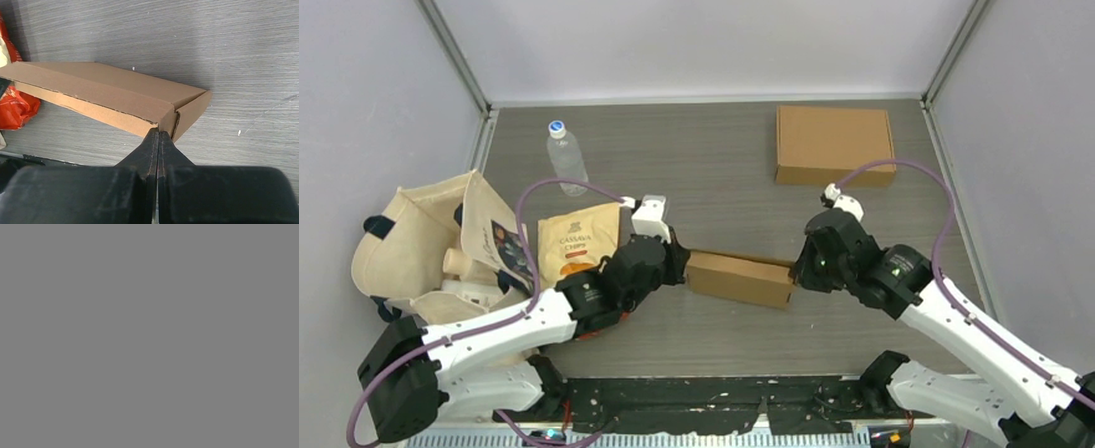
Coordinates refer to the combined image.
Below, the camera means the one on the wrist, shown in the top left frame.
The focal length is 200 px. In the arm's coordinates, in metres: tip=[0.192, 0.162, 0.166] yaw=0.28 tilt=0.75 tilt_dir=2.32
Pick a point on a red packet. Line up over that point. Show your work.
Red packet: pixel (12, 103)
Going straight down, the gripper lands at: (167, 127)
Offset right in the image ≈ -0.349 m
Offset up in the image ≈ -0.021 m, after correcting for the viewing angle (in raw pixels, the point is above the landing spot)
Image right, in the arm's axes = (cos(yaw), sin(yaw)) = (cos(0.28), sin(0.28)) = (0.961, 0.276)
Image up, in the arm's axes = (-sin(yaw), cos(yaw)) = (-0.276, 0.961)
Move = offset right × image right + offset up × image up = -0.349 × (0.961, 0.276) + (-0.021) × (-0.276, 0.961) = (-0.330, -0.117) m
Goal = tip + move = (0.192, 0.162) + (-0.330, -0.117) = (-0.138, 0.045) m
Length of the move = √((-0.330)² + (-0.117)²) = 0.350 m
Lined up already (within 0.02 m)? 0.350 ≥ 0.02, so no
